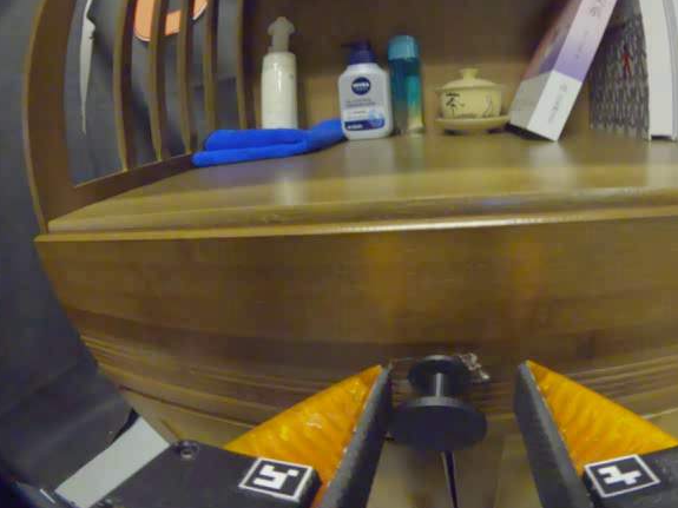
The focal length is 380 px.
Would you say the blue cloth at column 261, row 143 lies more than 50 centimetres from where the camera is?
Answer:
Nope
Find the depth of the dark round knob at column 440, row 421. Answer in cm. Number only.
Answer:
12.2
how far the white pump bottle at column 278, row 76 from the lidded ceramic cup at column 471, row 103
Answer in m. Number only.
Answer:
0.246
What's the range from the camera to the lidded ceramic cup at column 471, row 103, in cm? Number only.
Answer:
34.2
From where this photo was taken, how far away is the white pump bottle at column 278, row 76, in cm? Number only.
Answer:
42.8
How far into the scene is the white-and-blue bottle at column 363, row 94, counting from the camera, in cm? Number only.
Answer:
41.0
